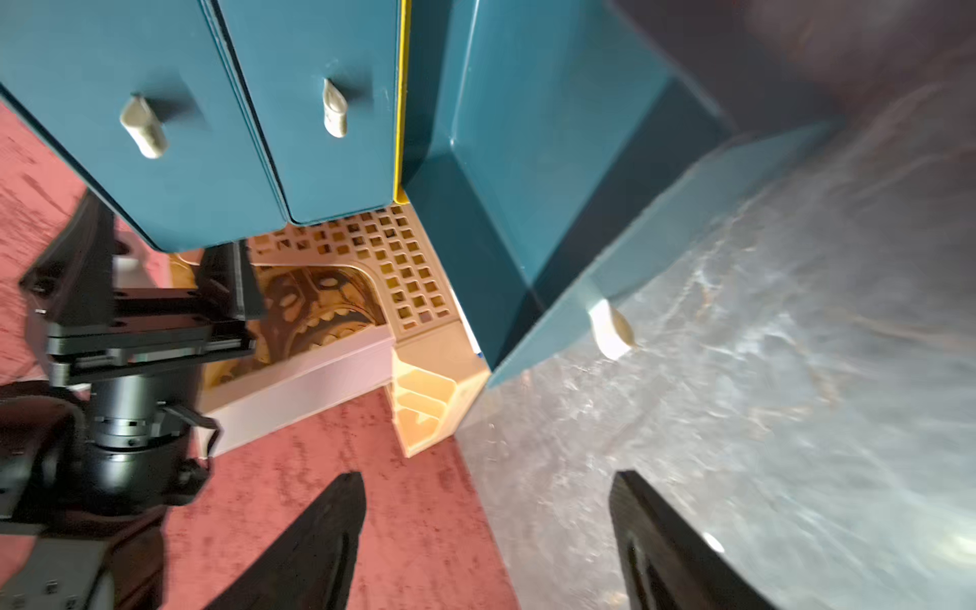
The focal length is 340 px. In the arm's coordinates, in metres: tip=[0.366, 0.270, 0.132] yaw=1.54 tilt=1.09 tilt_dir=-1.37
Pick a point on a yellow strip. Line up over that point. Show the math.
Yellow strip: at (401, 200)
Going straight down, the gripper lands at: (742, 344)
Error right in the picture: about -0.220 m
Error up in the picture: about -0.012 m (measured in the arm's xy plane; from this camera angle, the point appears above the landing spot)
Picture right, in the arm's axes = (cos(yaw), sin(yaw)) = (cos(1.54), sin(1.54)) = (0.031, 1.000)
Picture up, in the arm's axes = (-sin(yaw), cos(yaw)) = (-1.000, 0.031)
Move = error right * picture right + error up * picture up = -0.220 * (0.031, 1.000) + (-0.012) * (-1.000, 0.031) = (0.005, -0.220) m
New position = tip + move = (0.366, 0.270) + (0.005, -0.220) = (0.371, 0.050) m
Length of the move = sqrt(0.005^2 + (-0.220)^2) = 0.220 m
Lined up already (within 0.02 m)? 0.220 >= 0.02, so no
